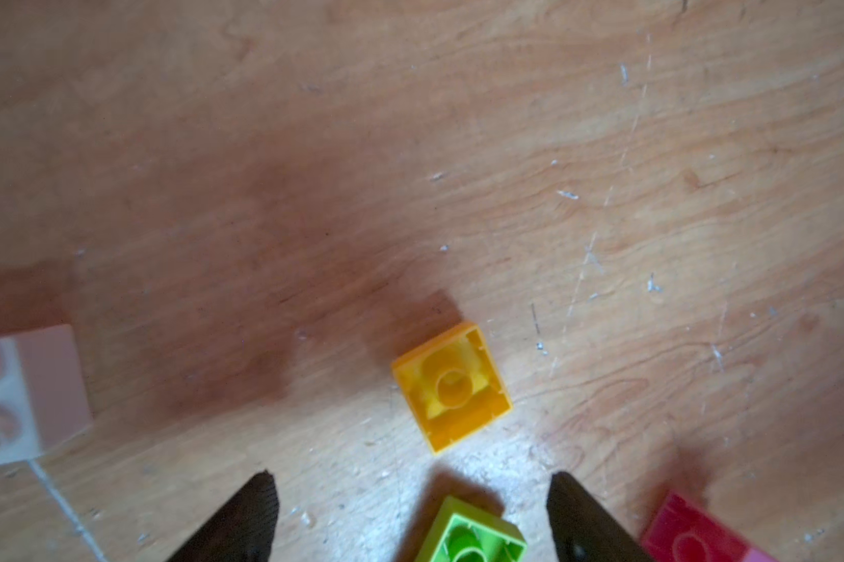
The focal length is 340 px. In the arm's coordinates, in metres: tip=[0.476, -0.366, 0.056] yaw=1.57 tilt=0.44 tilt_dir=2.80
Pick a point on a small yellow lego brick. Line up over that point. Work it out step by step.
Small yellow lego brick: pixel (447, 376)
Where the gripper would land: (396, 435)
Gap right in the image ≈ 0.017 m
Gap up in the image ≈ 0.023 m
Image right, in the arm's axes = (cos(yaw), sin(yaw)) = (cos(1.57), sin(1.57)) = (0.001, 1.000)
Image up, in the arm's axes = (-sin(yaw), cos(yaw)) = (-1.000, 0.001)
Move = gap right · image right + gap up · image up = 0.017 · (0.001, 1.000) + 0.023 · (-1.000, 0.001) = (-0.023, 0.017) m
Target = tip + move = (0.476, -0.366) + (-0.023, 0.017) = (0.453, -0.349) m
Length of the move = √((-0.023)² + 0.017²) = 0.029 m
Lined up before moving (within 0.02 m)? 0.029 ≥ 0.02, so no
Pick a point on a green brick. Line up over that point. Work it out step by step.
Green brick: pixel (471, 554)
Where the gripper would land: (396, 435)
Gap right in the image ≈ 0.027 m
Gap up in the image ≈ -0.042 m
Image right, in the arm's axes = (cos(yaw), sin(yaw)) = (cos(1.57), sin(1.57)) = (0.001, 1.000)
Image up, in the arm's axes = (-sin(yaw), cos(yaw)) = (-1.000, 0.001)
Move = gap right · image right + gap up · image up = 0.027 · (0.001, 1.000) + (-0.042) · (-1.000, 0.001) = (0.042, 0.027) m
Target = tip + move = (0.476, -0.366) + (0.042, 0.027) = (0.518, -0.339) m
Length of the move = √(0.042² + 0.027²) = 0.050 m
Lined up before moving (within 0.02 m)? 0.050 ≥ 0.02, so no
